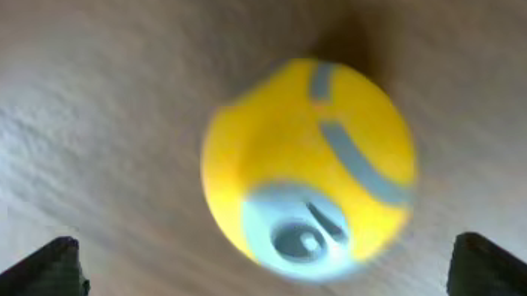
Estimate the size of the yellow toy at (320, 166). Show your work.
True span ~ 5.4 cm
Edges: (225, 232), (399, 113)
Span in pixels = sqrt((399 - 225)**2 + (232 - 113)**2) = 211 px
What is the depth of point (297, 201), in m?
0.110
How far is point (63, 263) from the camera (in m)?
0.086
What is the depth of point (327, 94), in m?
0.119
